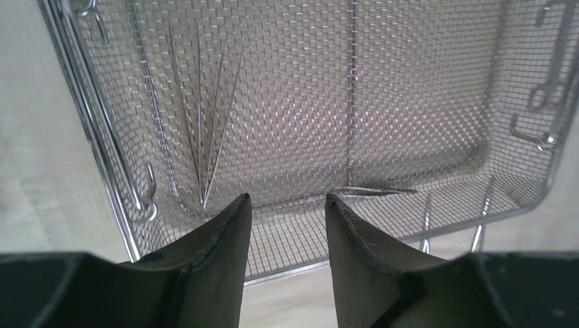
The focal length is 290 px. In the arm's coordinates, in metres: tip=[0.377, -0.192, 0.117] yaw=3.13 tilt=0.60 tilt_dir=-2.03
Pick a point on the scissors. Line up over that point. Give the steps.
Scissors: pixel (541, 92)
Going straight down, the gripper lands at: (253, 146)
Offset right in the picture ≈ 0.241 m
Offset up in the picture ≈ 0.041 m
Picture right, in the arm's axes = (cos(yaw), sin(yaw)) = (cos(3.13), sin(3.13)) = (-1.000, 0.012)
Picture up, in the arm's axes = (-sin(yaw), cos(yaw)) = (-0.012, -1.000)
Move = offset right · picture right + offset up · picture up = 0.241 · (-1.000, 0.012) + 0.041 · (-0.012, -1.000) = (-0.241, -0.038) m
Target = tip + move = (0.377, -0.192) + (-0.241, -0.038) = (0.136, -0.230) m
Distance to move = √((-0.241)² + (-0.038)²) = 0.244 m
Lined up before the move (within 0.02 m)? 0.244 ≥ 0.02, so no
